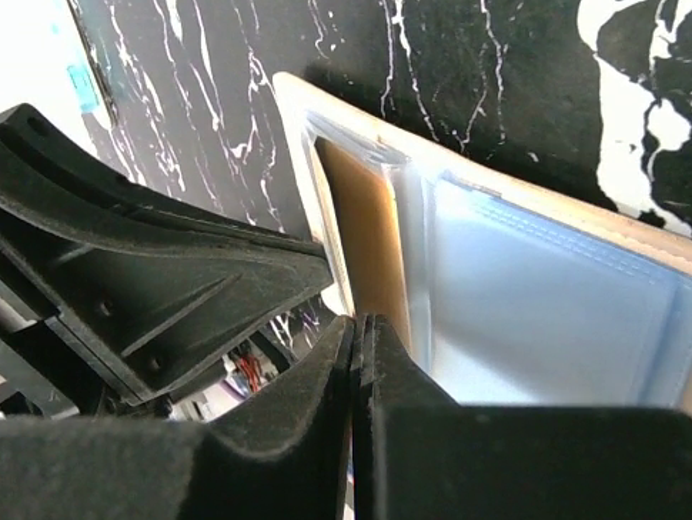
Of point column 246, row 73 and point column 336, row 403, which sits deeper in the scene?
point column 246, row 73
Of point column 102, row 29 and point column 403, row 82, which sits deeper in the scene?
point column 102, row 29
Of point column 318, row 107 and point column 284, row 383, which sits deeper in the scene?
point column 318, row 107
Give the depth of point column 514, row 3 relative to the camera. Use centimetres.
10.6 cm
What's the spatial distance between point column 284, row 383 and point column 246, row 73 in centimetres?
15.8 cm
